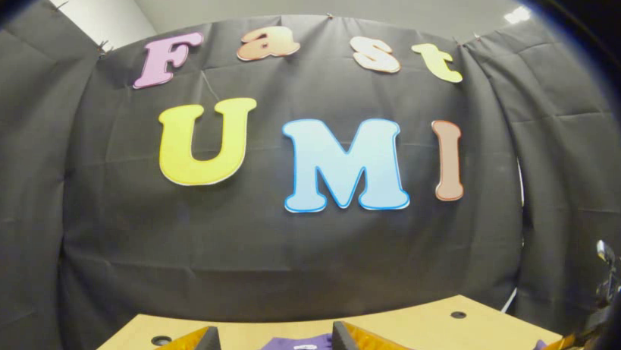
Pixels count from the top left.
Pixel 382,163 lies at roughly 0.764 m from the camera.
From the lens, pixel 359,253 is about 0.703 m away.
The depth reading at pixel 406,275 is 0.718 m.
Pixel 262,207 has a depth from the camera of 0.703 m.
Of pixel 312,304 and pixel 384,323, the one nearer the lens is pixel 384,323.
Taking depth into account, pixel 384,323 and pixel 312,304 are 0.239 m apart.
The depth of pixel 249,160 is 0.737 m.
